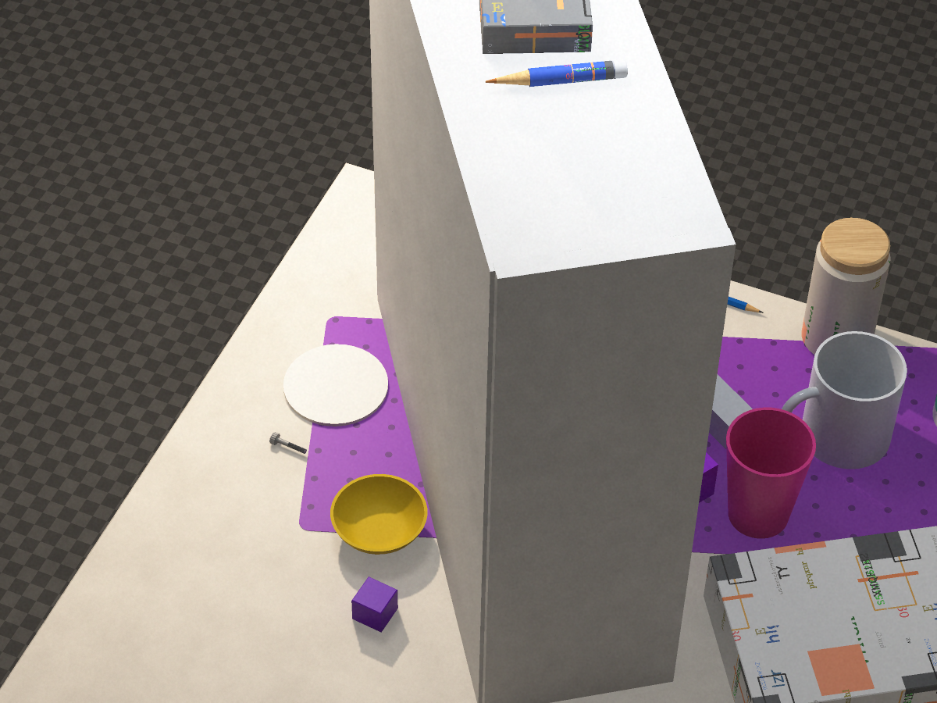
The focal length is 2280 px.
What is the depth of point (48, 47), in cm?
352.2
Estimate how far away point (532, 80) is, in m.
1.702
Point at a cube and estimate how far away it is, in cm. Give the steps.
Pixel: (375, 604)
Endpoints: (365, 624), (384, 583)
Span in the image = √((384 − 365)² + (624 − 583)²) = 45 px
Physical span ≈ 4.0 cm
Depth = focal length × physical span ÷ span in the image = 2280 × 4.0 ÷ 45 = 202.7 cm
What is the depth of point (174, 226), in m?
3.271
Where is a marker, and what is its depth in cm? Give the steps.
Pixel: (566, 73)
Endpoints: (486, 81), (627, 68)
Span in the image = √((627 − 486)² + (81 − 68)²) = 142 px
Physical span ≈ 10.7 cm
Depth = focal length × physical span ÷ span in the image = 2280 × 10.7 ÷ 142 = 171.8 cm
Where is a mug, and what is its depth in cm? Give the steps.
Pixel: (847, 418)
Endpoints: (817, 457), (887, 341)
Span in the image = √((887 − 817)² + (457 − 341)²) = 135 px
Physical span ≈ 13.0 cm
Depth = focal length × physical span ÷ span in the image = 2280 × 13.0 ÷ 135 = 219.6 cm
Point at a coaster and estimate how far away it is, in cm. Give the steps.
Pixel: (336, 385)
Endpoints: (283, 385), (387, 385)
Span in the image = 387 − 283 = 104 px
Physical span ≈ 10.2 cm
Depth = focal length × physical span ÷ span in the image = 2280 × 10.2 ÷ 104 = 223.6 cm
